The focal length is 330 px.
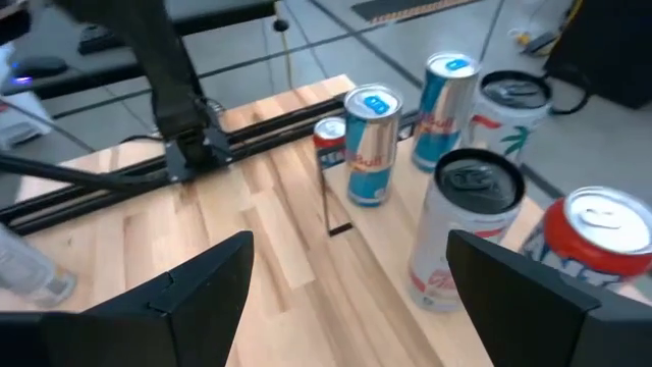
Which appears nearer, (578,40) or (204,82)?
(578,40)

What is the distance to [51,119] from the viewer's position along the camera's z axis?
226.1cm

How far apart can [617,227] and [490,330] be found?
7.65 inches

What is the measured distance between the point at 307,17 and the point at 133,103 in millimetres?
1748

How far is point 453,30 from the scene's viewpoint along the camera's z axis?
274.0 centimetres

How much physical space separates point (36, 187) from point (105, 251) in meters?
0.260

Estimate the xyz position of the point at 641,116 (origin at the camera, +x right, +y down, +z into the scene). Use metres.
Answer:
(1.846, -0.401, 1.890)

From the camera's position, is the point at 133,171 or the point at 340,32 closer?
the point at 133,171

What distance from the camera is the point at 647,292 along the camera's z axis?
1.235 m

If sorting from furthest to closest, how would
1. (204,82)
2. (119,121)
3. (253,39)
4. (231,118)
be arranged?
(253,39), (204,82), (119,121), (231,118)

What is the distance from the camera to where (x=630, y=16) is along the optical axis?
1.692 meters

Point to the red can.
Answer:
[594, 254]

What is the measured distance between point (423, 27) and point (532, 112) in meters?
2.976

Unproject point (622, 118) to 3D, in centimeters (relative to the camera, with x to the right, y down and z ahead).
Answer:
(174.0, -38.9, 188.8)

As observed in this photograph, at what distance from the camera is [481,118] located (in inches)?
10.55

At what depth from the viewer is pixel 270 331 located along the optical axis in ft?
1.455

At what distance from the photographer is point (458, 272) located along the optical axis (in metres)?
0.099

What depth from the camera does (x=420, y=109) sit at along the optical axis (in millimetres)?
367
